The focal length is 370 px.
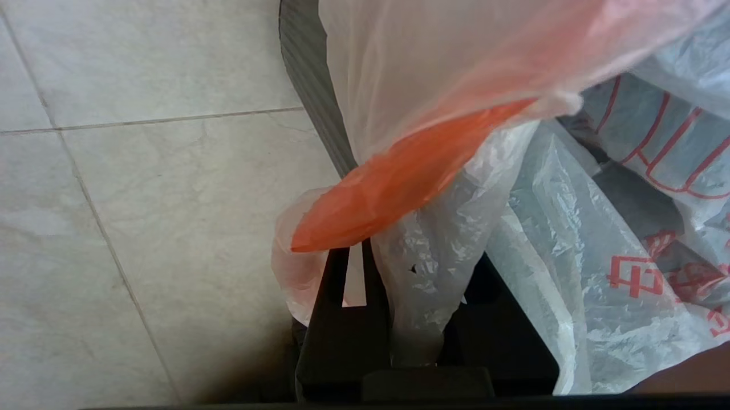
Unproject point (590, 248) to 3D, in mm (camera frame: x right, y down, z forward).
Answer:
(97, 17, 159)

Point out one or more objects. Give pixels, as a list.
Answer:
- bin (311, 73)

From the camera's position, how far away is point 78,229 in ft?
1.197

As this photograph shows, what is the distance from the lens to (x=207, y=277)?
1.461 ft

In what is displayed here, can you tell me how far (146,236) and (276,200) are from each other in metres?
0.141

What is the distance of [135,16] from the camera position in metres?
0.293

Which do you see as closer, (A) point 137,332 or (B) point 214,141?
(B) point 214,141

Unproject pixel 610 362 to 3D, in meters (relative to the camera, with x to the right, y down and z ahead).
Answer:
(0.112, 0.070, 0.168)

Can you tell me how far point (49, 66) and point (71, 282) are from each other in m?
0.226

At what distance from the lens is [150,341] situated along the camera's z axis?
1.539 ft

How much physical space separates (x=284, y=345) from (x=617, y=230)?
0.499m

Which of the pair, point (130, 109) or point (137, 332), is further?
point (137, 332)

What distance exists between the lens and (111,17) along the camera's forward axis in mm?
288

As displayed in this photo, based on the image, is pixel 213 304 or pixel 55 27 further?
pixel 213 304

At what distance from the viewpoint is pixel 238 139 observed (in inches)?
14.57

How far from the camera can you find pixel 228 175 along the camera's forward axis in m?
0.386

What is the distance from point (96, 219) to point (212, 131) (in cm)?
14.8

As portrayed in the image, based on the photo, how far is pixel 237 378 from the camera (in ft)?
1.845
